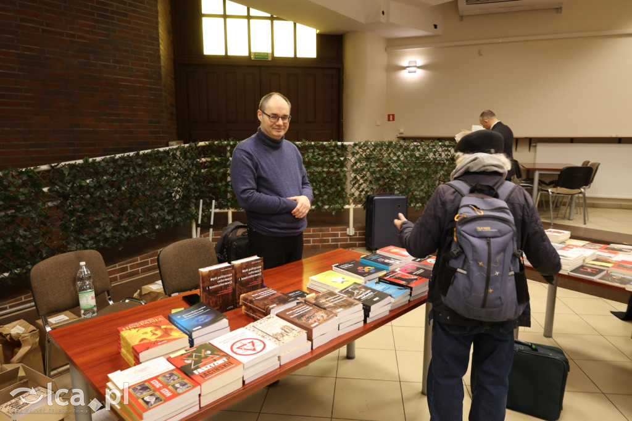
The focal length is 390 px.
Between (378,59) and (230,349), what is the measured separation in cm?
833

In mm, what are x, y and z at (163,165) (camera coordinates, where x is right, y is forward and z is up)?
(-1780, 4531, 524)

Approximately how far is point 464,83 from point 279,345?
8.57 metres

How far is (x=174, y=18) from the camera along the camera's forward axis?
7.42 m

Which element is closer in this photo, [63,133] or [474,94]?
[63,133]

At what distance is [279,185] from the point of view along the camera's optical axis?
2408 millimetres

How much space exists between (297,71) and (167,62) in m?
2.54

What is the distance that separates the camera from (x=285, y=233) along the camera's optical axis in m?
2.42

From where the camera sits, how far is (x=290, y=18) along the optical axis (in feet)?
23.3

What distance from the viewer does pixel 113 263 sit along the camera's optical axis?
4086 millimetres

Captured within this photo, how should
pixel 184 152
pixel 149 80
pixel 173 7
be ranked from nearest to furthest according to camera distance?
pixel 184 152, pixel 149 80, pixel 173 7

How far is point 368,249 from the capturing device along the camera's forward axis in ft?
17.3

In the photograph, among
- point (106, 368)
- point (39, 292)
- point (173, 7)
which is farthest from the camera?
point (173, 7)

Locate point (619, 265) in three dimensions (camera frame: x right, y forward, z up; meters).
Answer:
(1.87, 2.38, -0.34)

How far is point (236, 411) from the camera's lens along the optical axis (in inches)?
86.7

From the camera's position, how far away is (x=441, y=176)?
234 inches

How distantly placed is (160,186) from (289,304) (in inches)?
134

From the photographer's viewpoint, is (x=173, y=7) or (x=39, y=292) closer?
(x=39, y=292)

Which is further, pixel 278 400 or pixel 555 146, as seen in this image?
pixel 555 146

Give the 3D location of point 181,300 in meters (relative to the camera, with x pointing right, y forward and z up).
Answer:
(-0.65, 1.86, -0.43)

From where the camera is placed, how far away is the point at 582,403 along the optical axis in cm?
226

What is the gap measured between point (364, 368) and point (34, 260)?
296 cm

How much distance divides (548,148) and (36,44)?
29.1ft
